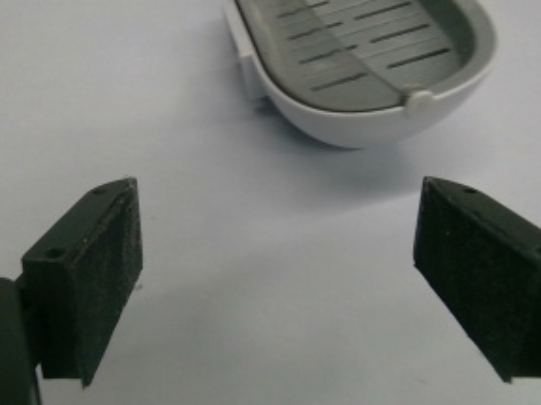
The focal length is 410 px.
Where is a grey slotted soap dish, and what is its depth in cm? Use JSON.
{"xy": [361, 32], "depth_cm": 17.6}
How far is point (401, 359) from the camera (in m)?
0.13
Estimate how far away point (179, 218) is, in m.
0.15
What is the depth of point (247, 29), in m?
0.17
